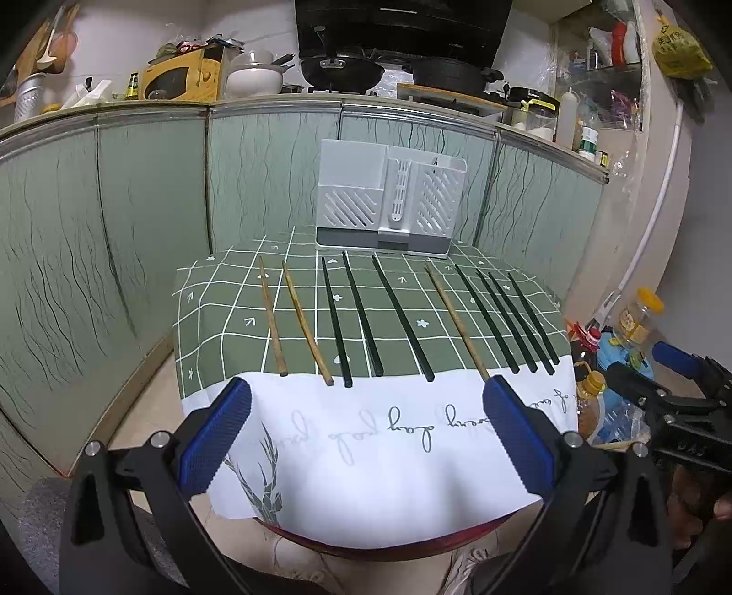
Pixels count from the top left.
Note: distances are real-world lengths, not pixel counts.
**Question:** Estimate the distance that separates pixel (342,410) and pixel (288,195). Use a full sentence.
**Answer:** Pixel (288,195) lies at a distance from pixel (342,410) of about 0.753m.

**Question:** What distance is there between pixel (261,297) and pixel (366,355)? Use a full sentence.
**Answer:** Measured in 3D, the distance from pixel (261,297) to pixel (366,355) is 0.148m.

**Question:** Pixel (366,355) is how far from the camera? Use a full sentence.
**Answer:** Pixel (366,355) sits 0.268m from the camera.

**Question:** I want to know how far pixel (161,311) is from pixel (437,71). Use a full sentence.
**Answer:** The distance separating pixel (161,311) and pixel (437,71) is roughly 1.219m.

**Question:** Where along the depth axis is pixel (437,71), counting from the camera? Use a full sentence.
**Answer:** Pixel (437,71) lies at roughly 0.725m from the camera.

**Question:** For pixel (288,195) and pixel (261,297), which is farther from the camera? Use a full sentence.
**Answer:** Comparing pixel (261,297) and pixel (288,195), the more distant object is pixel (288,195).

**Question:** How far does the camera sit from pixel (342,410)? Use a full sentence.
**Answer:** The camera depth at pixel (342,410) is 0.208m.

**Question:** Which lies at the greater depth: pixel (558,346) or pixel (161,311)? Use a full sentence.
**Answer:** Of pixel (558,346) and pixel (161,311), the one sitting further away is pixel (161,311).

